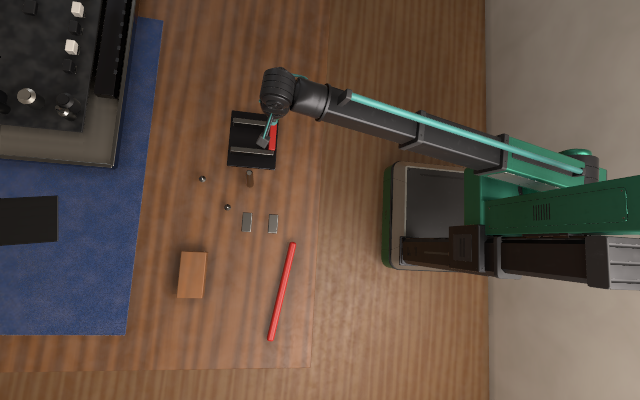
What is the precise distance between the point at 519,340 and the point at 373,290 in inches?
30.43

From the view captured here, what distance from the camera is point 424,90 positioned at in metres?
2.062

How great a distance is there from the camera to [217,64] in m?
1.080

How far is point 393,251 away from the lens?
1695mm

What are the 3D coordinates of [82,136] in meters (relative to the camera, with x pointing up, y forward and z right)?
(0.182, 0.965, -0.679)

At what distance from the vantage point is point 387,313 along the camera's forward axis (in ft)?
6.084

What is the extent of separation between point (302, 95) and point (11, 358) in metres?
1.015

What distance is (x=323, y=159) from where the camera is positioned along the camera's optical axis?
1888 mm

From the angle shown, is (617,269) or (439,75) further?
(439,75)

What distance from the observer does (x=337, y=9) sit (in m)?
2.014

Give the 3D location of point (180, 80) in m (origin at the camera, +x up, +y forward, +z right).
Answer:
(0.373, 1.052, -0.435)

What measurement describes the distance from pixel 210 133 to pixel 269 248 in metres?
0.402

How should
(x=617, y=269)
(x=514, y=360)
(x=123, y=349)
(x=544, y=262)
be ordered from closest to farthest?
(x=617, y=269)
(x=544, y=262)
(x=123, y=349)
(x=514, y=360)

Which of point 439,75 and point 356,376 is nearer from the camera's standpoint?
point 356,376

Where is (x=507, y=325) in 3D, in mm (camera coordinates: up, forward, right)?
(-677, 1819, 1011)

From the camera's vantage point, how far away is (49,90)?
942mm

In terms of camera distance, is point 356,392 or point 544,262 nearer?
point 544,262

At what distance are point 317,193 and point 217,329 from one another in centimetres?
50.7

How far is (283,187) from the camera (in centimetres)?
107.4

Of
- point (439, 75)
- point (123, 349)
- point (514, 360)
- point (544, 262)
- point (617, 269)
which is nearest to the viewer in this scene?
point (617, 269)

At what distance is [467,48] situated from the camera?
7.078 feet

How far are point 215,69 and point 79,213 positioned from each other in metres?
0.584

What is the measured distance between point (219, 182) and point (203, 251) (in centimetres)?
21.3
